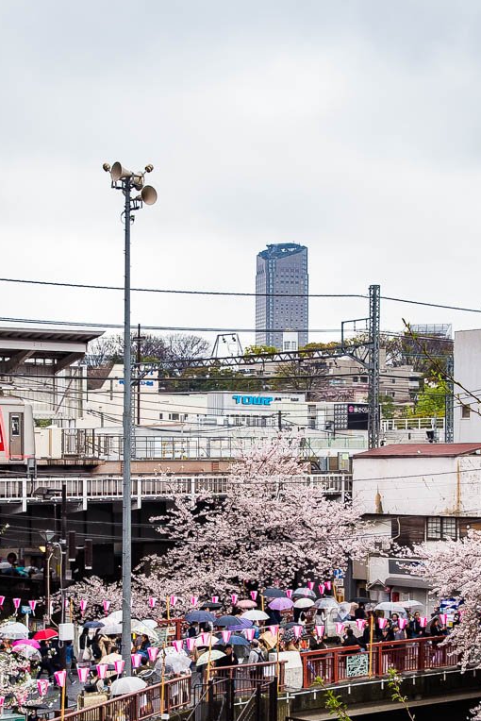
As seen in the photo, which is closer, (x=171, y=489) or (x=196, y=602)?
(x=196, y=602)

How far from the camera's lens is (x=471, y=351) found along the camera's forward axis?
5618cm

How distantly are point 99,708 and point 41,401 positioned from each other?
46715mm

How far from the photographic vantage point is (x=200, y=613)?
31.2 m

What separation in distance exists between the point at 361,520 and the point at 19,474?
620 inches

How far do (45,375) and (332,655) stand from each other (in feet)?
132

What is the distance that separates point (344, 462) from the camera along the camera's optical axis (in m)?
58.5

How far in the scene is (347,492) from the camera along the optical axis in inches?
2097

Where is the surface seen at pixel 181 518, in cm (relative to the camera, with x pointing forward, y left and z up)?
(4633, 247, -666)

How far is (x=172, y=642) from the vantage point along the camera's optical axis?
97.5 feet

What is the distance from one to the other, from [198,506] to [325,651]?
21468 mm

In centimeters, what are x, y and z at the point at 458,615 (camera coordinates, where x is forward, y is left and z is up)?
(3042, -604, -707)

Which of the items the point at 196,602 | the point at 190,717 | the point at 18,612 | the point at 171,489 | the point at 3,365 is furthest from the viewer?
the point at 3,365

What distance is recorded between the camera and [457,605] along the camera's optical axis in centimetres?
3207

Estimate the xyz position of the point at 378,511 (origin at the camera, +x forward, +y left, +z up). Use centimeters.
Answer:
(5064, -630, -696)

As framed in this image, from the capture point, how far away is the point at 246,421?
261 feet

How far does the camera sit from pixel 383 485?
50.7 metres

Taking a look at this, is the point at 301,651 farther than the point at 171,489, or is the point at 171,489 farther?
the point at 171,489

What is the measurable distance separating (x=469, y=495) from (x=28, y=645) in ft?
84.2

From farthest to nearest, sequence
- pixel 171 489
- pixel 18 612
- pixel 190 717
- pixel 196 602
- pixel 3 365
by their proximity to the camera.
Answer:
pixel 3 365
pixel 171 489
pixel 196 602
pixel 18 612
pixel 190 717

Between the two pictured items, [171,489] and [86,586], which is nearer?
[86,586]

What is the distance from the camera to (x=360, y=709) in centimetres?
2757

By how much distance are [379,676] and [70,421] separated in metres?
46.5
